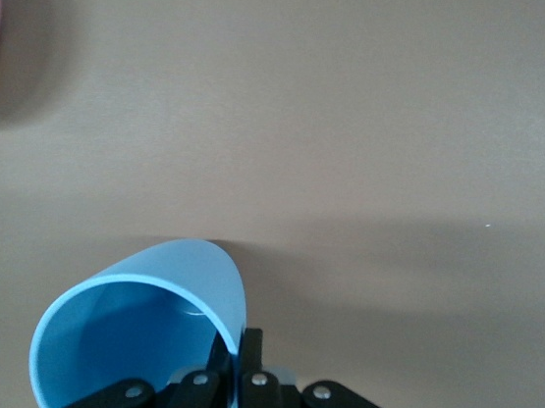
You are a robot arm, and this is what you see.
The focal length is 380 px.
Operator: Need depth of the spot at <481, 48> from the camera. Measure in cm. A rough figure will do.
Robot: 23
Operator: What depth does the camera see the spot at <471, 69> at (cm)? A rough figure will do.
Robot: 23
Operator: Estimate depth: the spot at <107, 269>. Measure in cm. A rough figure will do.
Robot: 15
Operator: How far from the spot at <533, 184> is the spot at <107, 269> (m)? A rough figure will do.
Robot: 0.25
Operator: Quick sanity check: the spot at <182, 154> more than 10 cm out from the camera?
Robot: Yes.
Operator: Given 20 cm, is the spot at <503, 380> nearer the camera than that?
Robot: No.
